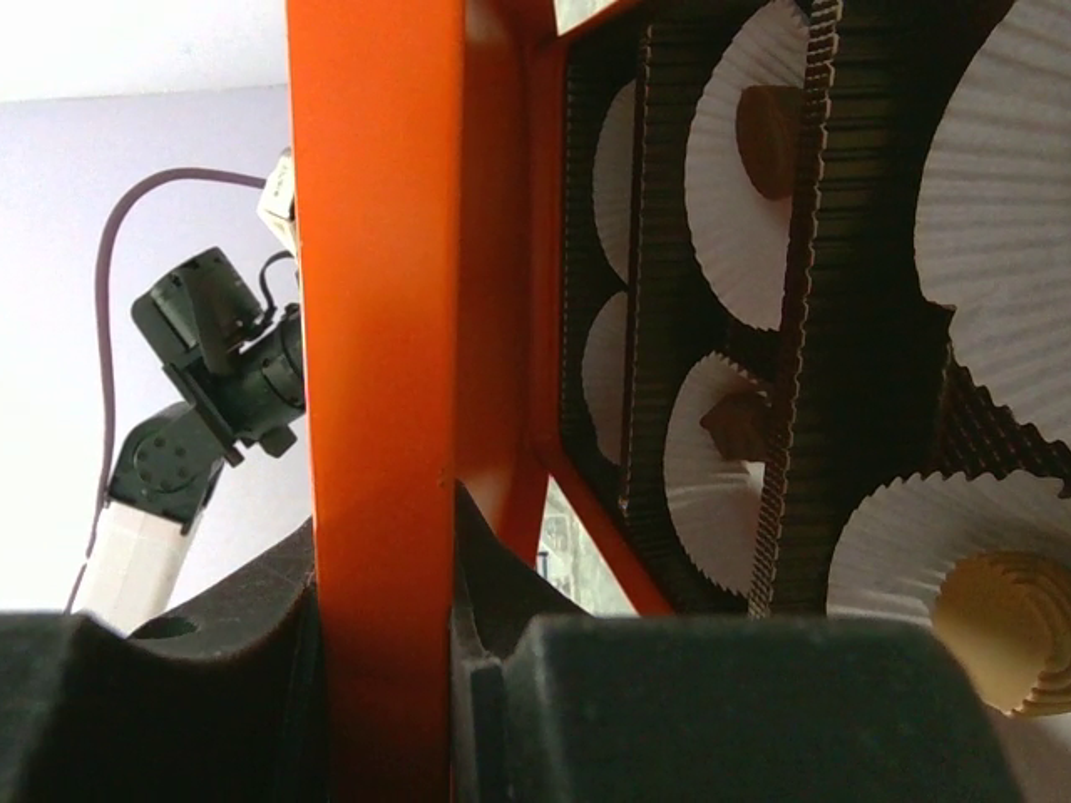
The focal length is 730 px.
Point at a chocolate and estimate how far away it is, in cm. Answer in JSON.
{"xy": [770, 104], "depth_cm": 21.2}
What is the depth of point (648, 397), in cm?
28.1
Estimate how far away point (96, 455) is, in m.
0.813
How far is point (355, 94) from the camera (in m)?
0.068
